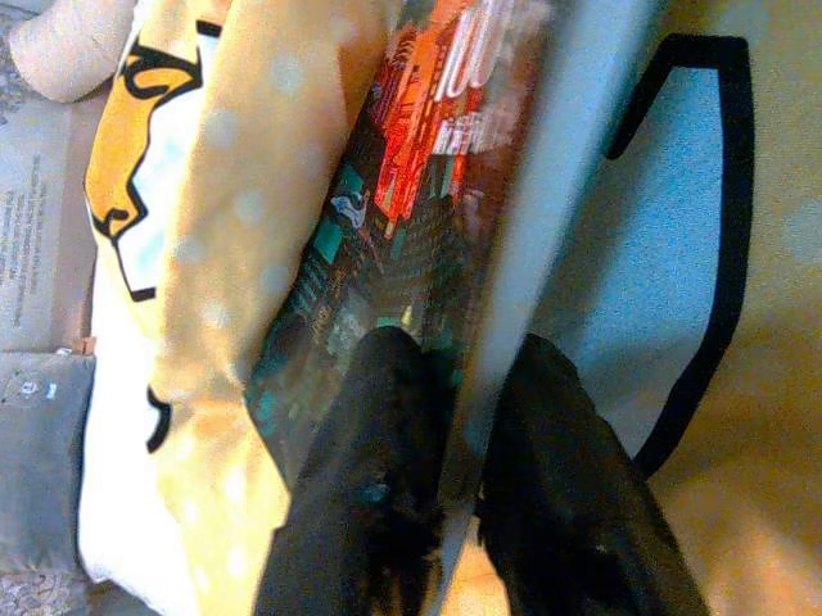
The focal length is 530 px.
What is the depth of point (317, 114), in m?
0.168
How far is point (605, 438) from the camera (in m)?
0.066
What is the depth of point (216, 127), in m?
0.156
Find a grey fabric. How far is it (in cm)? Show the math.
Position in the image: (44, 388)
Edge pixels: (46, 354), (46, 571)
Size in the image = 571 - 354 = 217 px
Physical size ~ 37.6 cm
Distance from the camera = focal length * physical size / size in the image = 530 * 37.6 / 217 = 91.8 cm
